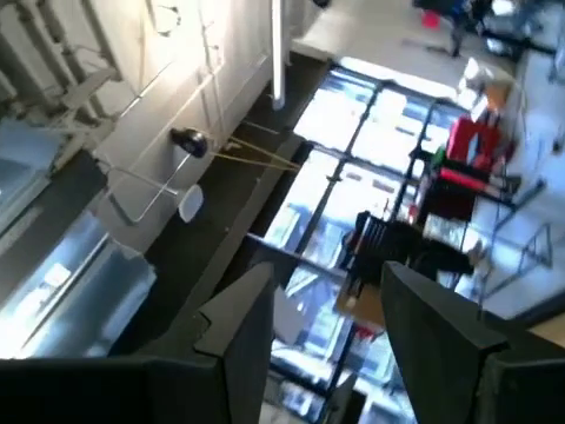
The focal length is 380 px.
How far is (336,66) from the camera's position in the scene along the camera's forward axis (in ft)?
17.704

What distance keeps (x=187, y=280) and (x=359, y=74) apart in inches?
141.06

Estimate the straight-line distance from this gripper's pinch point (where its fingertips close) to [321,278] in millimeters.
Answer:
4073

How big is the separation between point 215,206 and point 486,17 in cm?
336.4

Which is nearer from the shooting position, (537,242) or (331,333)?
(537,242)

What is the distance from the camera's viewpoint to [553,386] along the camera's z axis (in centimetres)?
4.3

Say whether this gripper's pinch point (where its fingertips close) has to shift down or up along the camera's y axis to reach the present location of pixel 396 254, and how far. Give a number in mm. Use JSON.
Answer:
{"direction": "down", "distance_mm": 270}

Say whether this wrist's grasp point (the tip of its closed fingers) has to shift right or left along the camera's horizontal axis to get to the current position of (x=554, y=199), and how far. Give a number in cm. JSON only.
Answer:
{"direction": "right", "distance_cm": 190.9}

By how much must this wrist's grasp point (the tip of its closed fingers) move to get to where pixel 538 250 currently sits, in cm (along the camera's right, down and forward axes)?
(174.7, 24.5, 243.0)

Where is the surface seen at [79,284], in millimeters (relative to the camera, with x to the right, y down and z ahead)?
(-1770, 633, 3382)

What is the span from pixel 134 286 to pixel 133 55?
2244 mm

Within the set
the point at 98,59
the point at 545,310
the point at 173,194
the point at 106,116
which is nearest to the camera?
the point at 545,310

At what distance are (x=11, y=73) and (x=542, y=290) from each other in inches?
142.84

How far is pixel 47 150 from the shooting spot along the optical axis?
2548 mm

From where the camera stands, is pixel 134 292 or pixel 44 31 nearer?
pixel 44 31

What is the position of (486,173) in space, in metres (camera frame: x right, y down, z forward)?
(1.876, -0.351, 3.419)

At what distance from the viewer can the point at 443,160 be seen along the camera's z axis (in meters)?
3.103

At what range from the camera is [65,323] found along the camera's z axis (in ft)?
11.170

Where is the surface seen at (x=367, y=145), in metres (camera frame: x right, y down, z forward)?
(1.115, -0.864, 4.924)

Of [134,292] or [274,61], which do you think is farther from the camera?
[274,61]

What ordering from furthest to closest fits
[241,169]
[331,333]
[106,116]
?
[241,169], [331,333], [106,116]

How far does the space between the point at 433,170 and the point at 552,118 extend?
1.124 m

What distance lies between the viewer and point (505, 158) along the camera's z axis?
3.975 metres

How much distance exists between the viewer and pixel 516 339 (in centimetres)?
6.2

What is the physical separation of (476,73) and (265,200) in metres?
2.995

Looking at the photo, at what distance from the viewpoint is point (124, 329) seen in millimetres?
4077

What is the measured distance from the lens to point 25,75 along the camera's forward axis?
2466 millimetres
